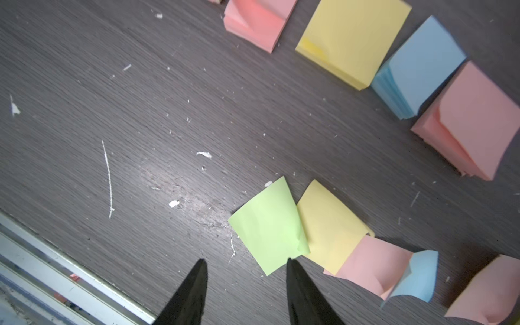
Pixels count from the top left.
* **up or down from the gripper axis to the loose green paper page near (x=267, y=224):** down
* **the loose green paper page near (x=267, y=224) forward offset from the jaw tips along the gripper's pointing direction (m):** 0.084
